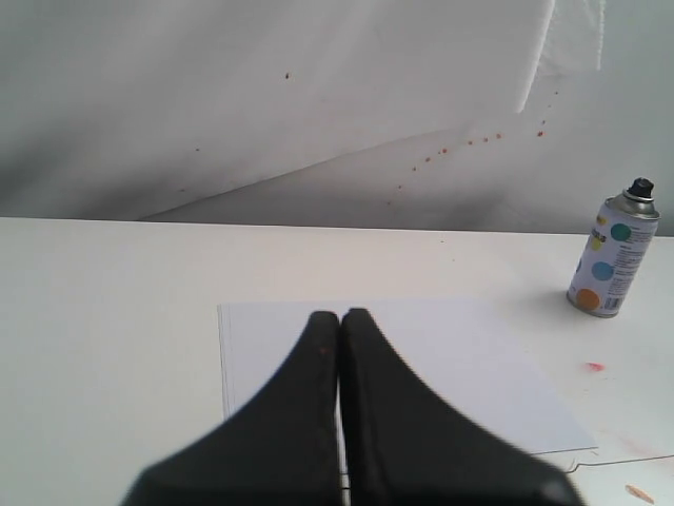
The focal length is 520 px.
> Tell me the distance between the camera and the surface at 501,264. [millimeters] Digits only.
720
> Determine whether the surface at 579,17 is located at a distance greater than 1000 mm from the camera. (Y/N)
N
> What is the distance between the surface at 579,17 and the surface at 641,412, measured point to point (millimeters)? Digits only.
563
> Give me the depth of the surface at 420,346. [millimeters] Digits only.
533
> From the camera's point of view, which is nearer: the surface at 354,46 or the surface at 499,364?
surface at 499,364
